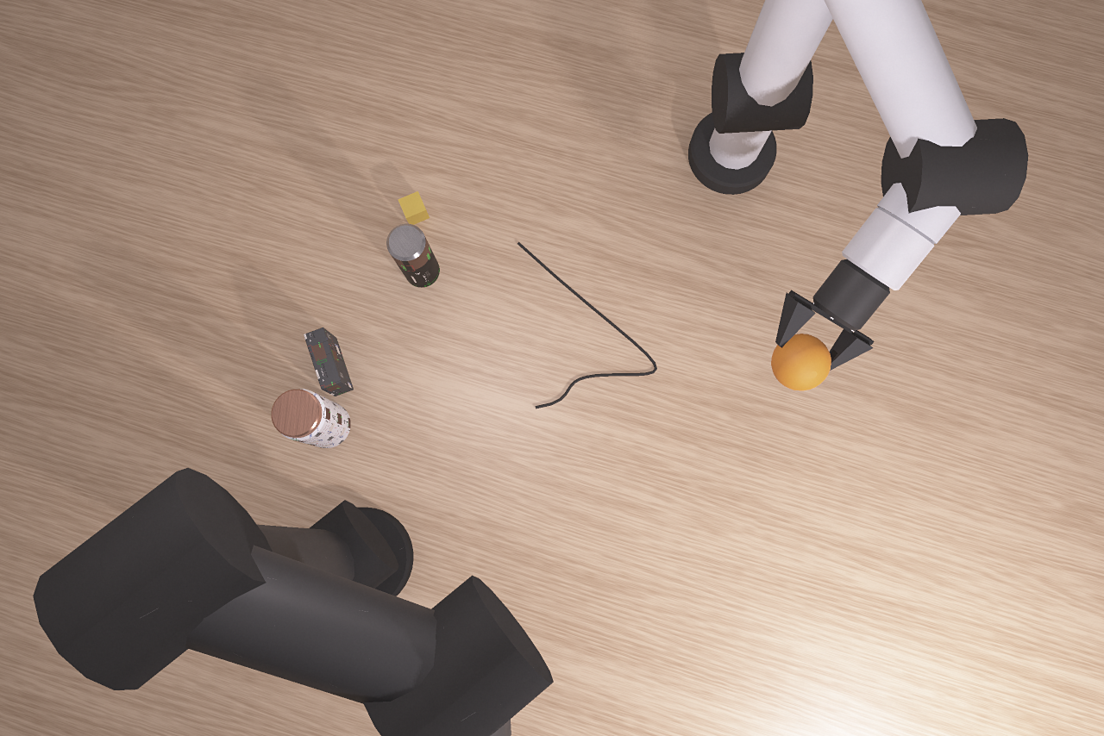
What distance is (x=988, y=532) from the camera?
1.100 metres

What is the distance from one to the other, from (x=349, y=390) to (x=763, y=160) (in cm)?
70.6

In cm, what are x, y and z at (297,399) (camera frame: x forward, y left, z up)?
(99.5, 32.5, -4.0)

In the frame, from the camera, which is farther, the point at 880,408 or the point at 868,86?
the point at 880,408

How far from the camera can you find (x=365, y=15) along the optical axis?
1259mm

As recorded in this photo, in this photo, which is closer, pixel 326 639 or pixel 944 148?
pixel 326 639

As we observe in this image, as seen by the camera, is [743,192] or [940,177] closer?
[940,177]

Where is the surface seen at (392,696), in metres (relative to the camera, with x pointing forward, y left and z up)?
(0.588, 0.120, -0.248)

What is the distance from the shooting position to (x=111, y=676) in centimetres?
52.9

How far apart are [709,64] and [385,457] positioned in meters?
0.793

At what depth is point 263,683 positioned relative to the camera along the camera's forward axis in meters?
1.073

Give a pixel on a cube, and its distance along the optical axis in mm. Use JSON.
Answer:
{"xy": [413, 208], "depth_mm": 1163}

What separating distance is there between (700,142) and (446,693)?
88.5cm

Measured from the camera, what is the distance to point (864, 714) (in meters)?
1.057

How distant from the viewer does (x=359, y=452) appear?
3.706ft

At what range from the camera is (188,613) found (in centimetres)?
53.5

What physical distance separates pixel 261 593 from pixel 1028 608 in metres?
1.028

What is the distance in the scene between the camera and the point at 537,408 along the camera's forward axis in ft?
3.725
